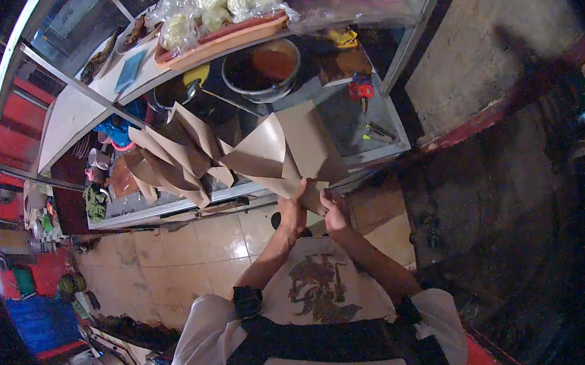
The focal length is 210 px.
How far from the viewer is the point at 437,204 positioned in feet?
4.310

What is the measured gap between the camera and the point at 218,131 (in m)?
0.576

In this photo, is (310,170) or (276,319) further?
(310,170)

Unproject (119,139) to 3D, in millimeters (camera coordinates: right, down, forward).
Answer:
(-658, -148, 577)

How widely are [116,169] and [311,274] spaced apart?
34.59 inches

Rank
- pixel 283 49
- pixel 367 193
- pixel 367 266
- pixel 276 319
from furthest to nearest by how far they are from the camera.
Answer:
pixel 367 193 > pixel 283 49 > pixel 367 266 > pixel 276 319

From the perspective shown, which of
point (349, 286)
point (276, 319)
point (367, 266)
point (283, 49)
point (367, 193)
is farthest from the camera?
point (367, 193)

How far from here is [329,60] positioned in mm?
651

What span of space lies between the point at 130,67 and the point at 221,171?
0.421 m

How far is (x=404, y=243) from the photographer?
50.37 inches

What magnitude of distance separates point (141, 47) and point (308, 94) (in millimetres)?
531

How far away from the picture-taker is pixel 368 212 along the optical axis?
4.636 feet

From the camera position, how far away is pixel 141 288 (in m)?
1.487

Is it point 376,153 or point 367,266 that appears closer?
point 367,266

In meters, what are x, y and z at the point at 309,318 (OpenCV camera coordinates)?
(0.025, 0.204, 0.264)

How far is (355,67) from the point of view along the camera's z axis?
635 mm

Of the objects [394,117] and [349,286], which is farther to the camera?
[394,117]

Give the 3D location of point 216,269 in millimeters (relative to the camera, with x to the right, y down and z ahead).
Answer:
(-606, 709, 1503)

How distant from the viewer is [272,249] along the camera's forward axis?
0.449 meters

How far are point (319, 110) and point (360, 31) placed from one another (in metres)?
0.392

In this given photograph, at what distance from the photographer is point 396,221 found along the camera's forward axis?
1.360m

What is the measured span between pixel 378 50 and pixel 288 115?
425 mm

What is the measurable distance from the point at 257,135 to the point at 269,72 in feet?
0.952
